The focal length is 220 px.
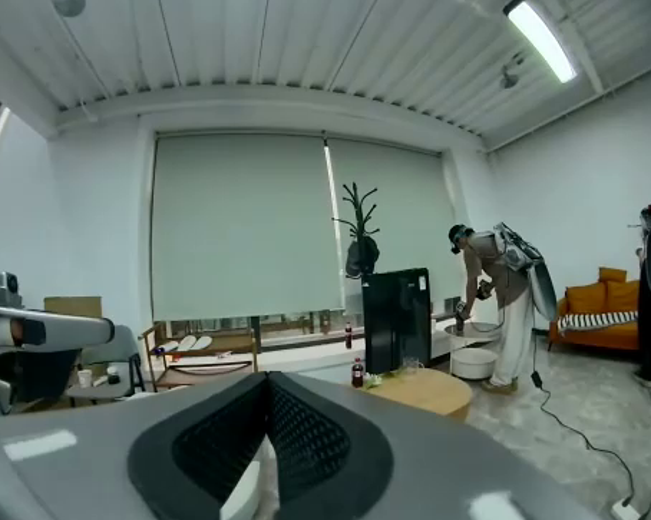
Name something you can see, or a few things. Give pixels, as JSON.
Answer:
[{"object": "person", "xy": [502, 295]}]

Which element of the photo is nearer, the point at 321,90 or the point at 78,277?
the point at 78,277

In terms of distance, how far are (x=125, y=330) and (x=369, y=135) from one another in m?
2.99

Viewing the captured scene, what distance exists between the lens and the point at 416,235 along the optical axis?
7.992 feet

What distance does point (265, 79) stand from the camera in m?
1.61

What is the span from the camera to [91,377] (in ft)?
2.27

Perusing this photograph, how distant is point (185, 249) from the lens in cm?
156.3

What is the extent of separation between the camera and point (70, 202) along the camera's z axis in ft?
3.36

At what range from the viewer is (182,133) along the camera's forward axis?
160.8 cm

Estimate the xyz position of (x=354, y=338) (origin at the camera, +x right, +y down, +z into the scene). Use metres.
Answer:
(0.313, 0.784, 2.144)

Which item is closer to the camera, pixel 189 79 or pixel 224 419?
pixel 224 419

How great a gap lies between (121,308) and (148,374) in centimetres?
56.9

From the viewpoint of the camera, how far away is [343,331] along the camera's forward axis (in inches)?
84.22

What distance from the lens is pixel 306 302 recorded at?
1.91 m

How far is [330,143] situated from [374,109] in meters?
0.61

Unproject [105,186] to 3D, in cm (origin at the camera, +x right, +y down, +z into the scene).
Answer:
(-180.0, -65.6, 117.5)

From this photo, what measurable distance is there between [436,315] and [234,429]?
3.01 m

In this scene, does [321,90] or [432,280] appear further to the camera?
[432,280]
